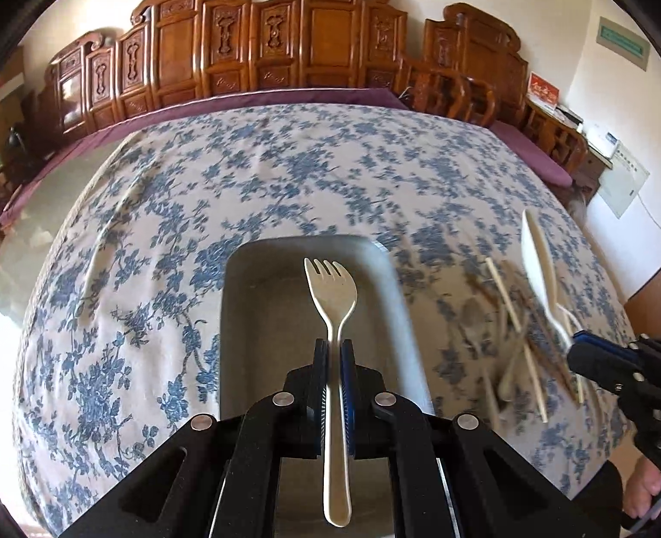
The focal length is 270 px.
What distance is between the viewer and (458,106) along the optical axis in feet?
2.072

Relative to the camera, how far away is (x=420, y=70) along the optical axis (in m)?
0.780

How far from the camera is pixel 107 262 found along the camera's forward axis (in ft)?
0.775

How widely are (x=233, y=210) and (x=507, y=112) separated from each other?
163.1cm

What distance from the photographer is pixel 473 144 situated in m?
0.503

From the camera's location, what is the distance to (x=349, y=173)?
0.357 metres

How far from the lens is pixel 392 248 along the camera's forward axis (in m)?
0.275

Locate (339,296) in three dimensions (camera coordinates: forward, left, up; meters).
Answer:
(0.133, -0.005, -0.014)

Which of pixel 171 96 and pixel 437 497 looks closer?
pixel 437 497

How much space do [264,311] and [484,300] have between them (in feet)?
0.722

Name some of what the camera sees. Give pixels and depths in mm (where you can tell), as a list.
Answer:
- white wall panel (625,180)
- metal tray (235,315): 182 mm
- green sign (622,47)
- cream fork (332,299): 131 mm
- blue-flowered tablecloth (171,246): 256 mm

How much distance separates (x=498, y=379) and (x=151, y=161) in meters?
0.587

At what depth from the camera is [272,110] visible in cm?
50.1

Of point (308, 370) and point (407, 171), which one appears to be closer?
point (308, 370)

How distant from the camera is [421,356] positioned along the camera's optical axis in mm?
206

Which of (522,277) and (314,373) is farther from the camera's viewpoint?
(522,277)

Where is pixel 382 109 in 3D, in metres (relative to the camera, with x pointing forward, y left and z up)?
(0.552, -0.124, 0.388)

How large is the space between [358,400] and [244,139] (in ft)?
1.490
